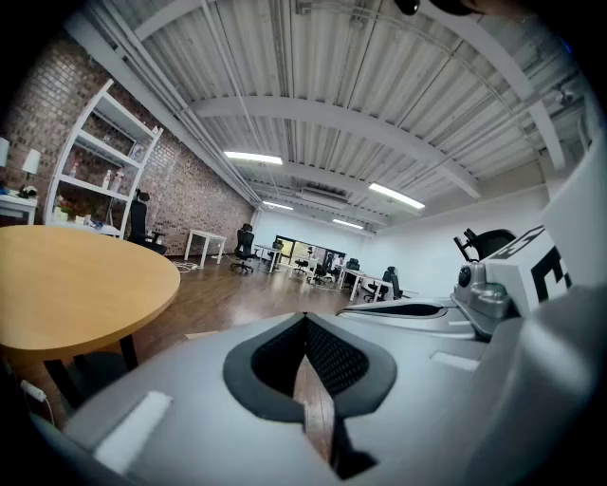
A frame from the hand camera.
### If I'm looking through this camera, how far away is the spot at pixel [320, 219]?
about 550.9 centimetres

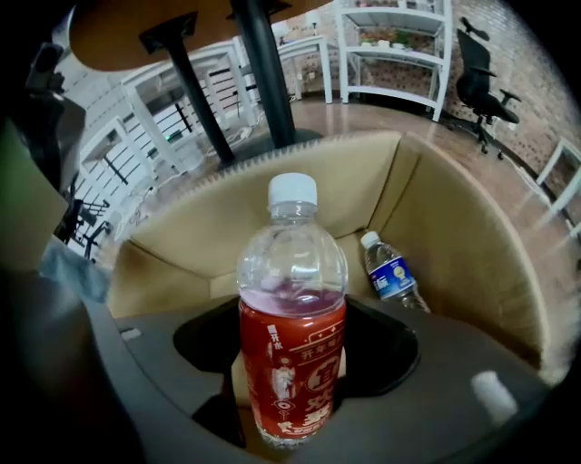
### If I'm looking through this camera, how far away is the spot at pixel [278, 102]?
about 32.0 centimetres

